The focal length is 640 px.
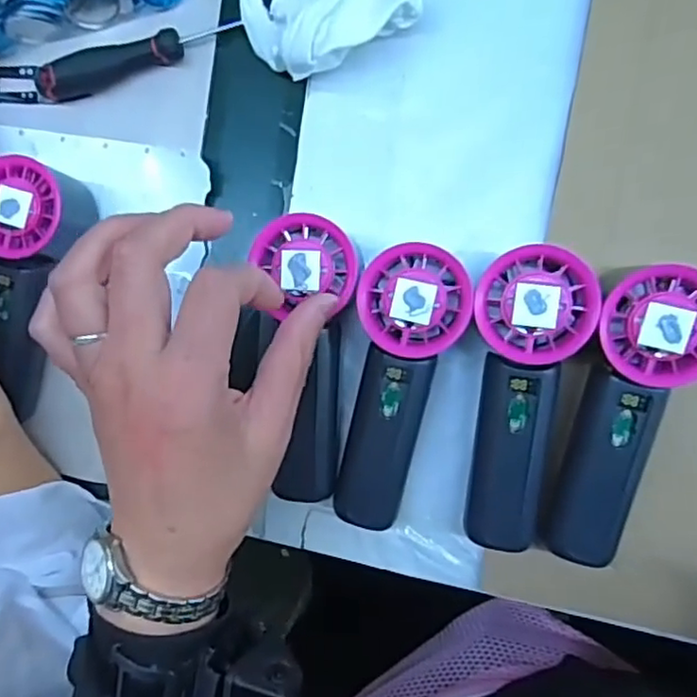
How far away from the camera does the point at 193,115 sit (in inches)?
15.18

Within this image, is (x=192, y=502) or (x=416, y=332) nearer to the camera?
(x=192, y=502)

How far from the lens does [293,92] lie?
0.379m

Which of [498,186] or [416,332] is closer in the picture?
[416,332]

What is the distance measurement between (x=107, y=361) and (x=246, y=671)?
15.2 cm

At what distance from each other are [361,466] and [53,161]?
268 mm

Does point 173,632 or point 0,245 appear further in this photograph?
point 0,245

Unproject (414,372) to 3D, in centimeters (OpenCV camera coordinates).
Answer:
(3.3, 1.3, 33.7)

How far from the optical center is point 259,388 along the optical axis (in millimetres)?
272

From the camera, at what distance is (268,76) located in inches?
15.02

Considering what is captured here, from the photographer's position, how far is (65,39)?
0.390m

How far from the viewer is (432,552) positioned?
0.379 meters

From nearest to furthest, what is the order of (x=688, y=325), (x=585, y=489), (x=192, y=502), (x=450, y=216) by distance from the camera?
(x=192, y=502) → (x=688, y=325) → (x=585, y=489) → (x=450, y=216)

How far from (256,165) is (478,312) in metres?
0.164

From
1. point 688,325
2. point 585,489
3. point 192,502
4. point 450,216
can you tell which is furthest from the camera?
point 450,216

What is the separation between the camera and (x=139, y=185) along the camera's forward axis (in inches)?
15.05

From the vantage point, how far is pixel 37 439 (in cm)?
40.4

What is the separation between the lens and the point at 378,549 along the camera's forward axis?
15.11 inches

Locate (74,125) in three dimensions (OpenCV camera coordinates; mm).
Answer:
(-175, -142, 395)

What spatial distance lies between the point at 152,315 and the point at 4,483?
0.199 m

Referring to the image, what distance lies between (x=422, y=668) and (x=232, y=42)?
1.432 ft

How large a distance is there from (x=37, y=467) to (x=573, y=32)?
39.7 cm

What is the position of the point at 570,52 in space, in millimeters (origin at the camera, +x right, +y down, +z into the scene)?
(120, -161, 358)
